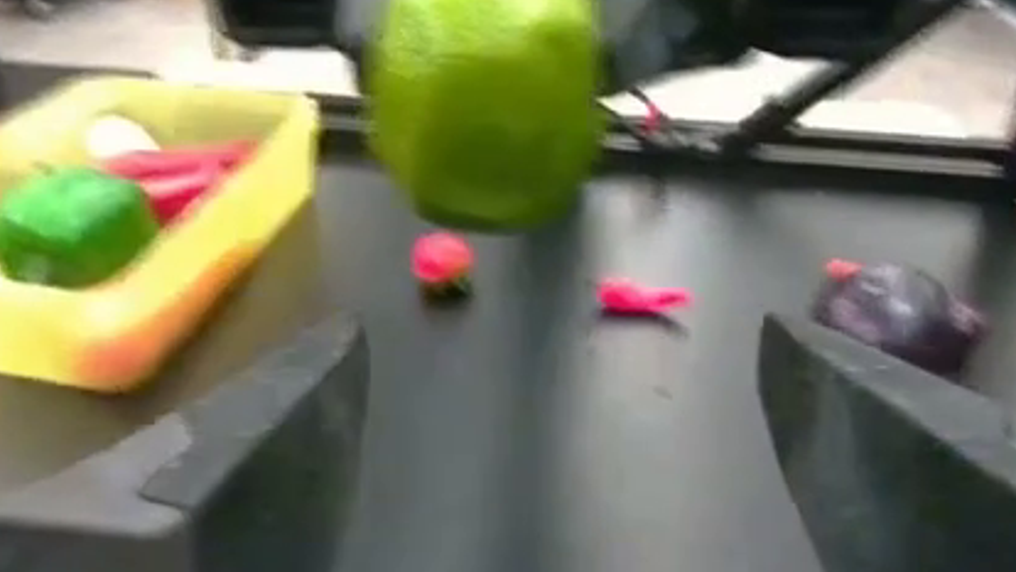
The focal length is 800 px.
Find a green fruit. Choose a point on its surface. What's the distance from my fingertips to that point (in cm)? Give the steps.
Where the fingertips would meet: at (569, 345), depth ≈ 11.0 cm
Green fruit: at (484, 60), depth ≈ 12.5 cm
Ahead = object depth - fingertip depth = 12.5 - 11.0 = 1.5 cm
Right of the fingertips ≈ -1.2 cm
Down from the fingertips ≈ -4.2 cm
Total distance = √(ahead² + right² + down²) = √(1.5² + (-1.2)² + (-4.2)²) = 4.6 cm
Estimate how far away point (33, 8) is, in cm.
382.2
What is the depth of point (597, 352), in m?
0.429
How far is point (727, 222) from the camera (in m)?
0.554
